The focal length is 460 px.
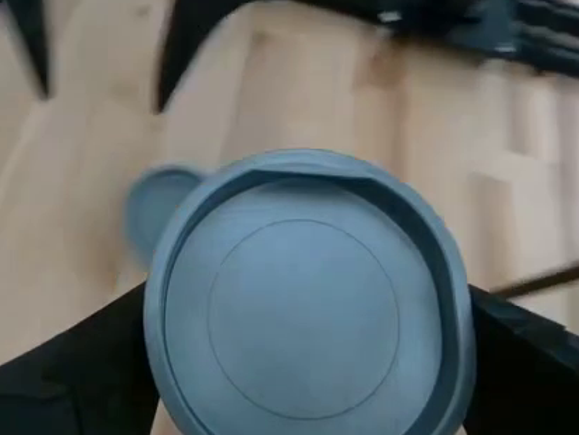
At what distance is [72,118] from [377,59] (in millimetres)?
253

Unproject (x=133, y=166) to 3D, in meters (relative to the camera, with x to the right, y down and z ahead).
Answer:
(-0.109, -0.036, 0.311)

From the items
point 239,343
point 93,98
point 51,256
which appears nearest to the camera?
point 239,343

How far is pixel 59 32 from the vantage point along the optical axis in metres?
0.338

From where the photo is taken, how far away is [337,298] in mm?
92

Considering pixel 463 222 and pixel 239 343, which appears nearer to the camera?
pixel 239 343

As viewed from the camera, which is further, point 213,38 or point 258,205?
point 213,38

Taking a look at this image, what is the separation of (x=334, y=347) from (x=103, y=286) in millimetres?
227

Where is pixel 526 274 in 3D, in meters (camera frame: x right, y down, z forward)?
(0.175, 0.042, 0.347)

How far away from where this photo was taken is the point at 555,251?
361 millimetres

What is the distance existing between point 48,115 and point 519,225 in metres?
0.361

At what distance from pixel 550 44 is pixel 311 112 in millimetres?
247

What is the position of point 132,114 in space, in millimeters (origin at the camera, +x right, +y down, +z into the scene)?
(-115, -75, 326)

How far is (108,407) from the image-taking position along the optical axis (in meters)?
0.068

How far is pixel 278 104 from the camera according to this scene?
1.170 feet

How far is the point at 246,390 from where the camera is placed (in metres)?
0.084

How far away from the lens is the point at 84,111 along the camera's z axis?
31.8 centimetres

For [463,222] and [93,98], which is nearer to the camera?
[93,98]

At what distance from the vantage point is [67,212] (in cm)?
28.9

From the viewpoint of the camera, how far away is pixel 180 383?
0.268 ft

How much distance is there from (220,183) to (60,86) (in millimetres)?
294

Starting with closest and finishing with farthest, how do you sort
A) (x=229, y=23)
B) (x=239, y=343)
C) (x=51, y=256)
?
(x=239, y=343) → (x=51, y=256) → (x=229, y=23)
